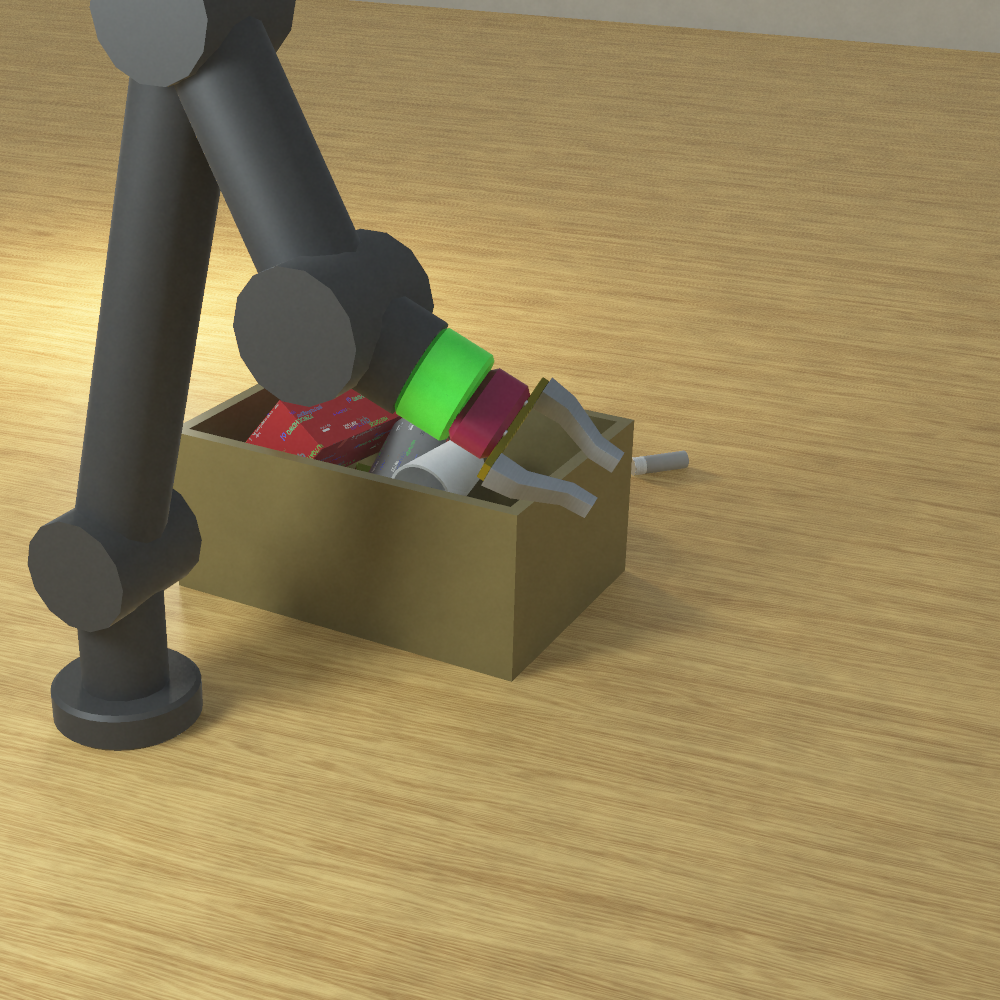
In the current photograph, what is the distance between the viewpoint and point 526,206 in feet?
10.082

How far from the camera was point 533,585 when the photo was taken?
1552 millimetres

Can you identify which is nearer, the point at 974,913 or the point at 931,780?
the point at 974,913

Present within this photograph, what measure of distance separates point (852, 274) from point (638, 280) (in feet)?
1.174

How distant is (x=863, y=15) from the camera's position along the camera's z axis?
4743 millimetres

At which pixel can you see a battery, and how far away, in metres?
(659, 462), 1.986 metres

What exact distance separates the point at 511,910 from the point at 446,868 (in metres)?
0.070

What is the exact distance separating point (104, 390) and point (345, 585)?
1.230 ft

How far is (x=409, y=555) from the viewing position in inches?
61.30

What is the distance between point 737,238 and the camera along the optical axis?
2915 mm

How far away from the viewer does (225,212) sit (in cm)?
298.7

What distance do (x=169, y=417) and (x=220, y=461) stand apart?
0.964 feet

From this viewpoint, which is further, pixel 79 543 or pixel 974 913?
pixel 79 543

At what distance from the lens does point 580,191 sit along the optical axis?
3.180 meters

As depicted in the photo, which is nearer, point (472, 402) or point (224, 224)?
point (472, 402)

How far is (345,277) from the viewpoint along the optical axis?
113.1 cm

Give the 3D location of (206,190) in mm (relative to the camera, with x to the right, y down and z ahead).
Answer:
(-215, -227, 1235)

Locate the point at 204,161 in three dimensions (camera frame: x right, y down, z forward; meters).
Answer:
(-0.214, -0.245, 1.218)
